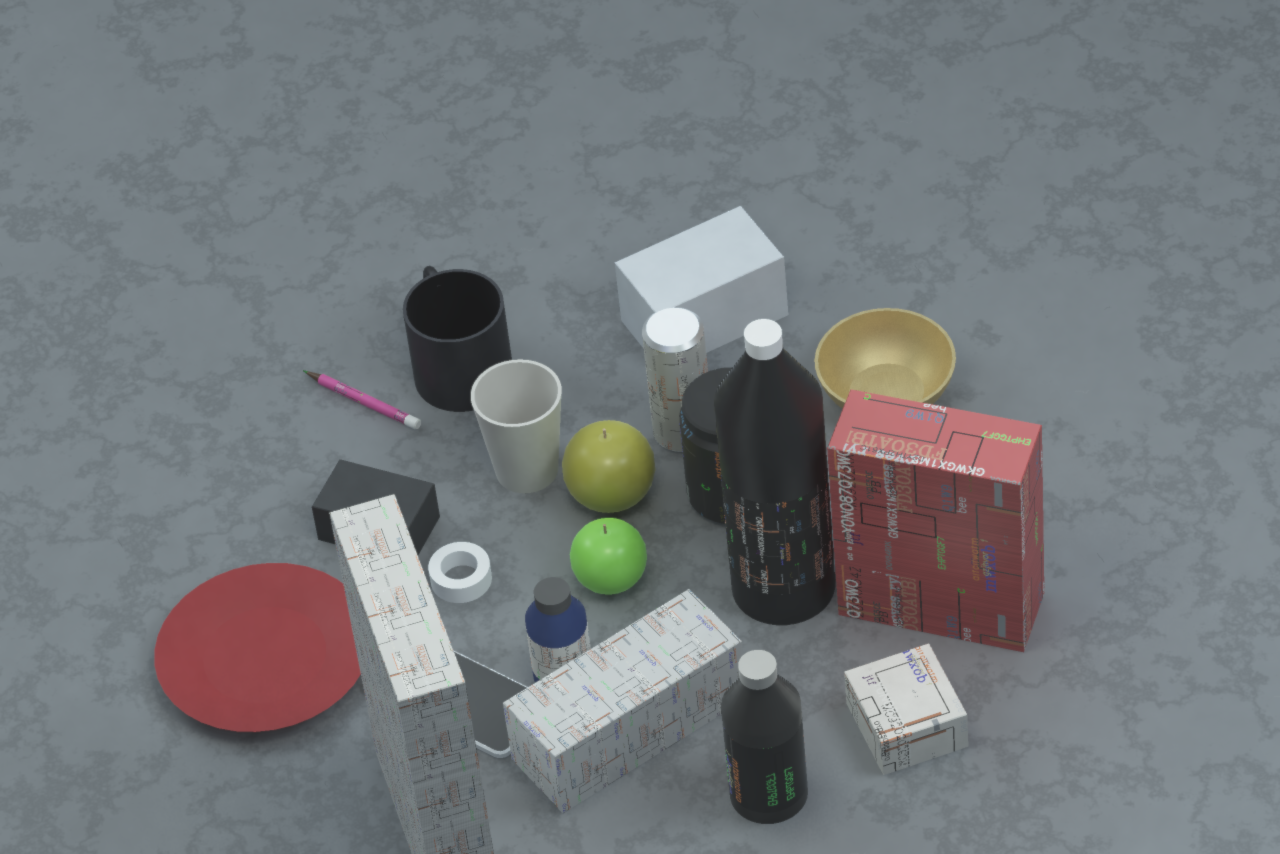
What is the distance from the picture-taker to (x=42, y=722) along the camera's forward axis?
3.737 meters

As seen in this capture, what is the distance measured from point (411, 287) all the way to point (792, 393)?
23.22 inches

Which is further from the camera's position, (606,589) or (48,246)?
(48,246)

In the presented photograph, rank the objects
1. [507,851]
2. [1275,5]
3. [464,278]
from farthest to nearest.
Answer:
1. [1275,5]
2. [464,278]
3. [507,851]

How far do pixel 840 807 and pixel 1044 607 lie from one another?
0.876 feet

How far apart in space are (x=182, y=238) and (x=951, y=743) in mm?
935

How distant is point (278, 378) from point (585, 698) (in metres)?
0.534

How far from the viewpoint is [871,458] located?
3.586 m

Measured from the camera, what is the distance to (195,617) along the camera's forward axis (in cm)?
378.7

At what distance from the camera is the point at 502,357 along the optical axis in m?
3.921

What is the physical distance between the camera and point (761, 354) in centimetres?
354.4

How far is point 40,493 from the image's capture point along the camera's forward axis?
12.835 ft

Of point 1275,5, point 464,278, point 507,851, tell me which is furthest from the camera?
point 1275,5

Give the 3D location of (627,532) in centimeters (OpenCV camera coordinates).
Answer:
(-1.1, 8.9, 375.5)

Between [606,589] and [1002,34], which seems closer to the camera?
[606,589]

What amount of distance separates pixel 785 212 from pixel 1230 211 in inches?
15.87

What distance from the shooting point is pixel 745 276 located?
12.871 feet

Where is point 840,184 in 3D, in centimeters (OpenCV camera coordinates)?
(18.4, -22.3, 409.5)

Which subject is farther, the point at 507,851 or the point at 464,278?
the point at 464,278

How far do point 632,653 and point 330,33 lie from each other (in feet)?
2.971

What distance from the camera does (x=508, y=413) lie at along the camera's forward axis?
3873mm

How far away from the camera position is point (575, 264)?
13.293 feet

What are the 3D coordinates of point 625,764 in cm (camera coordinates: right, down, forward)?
(-1.2, 27.6, 364.3)
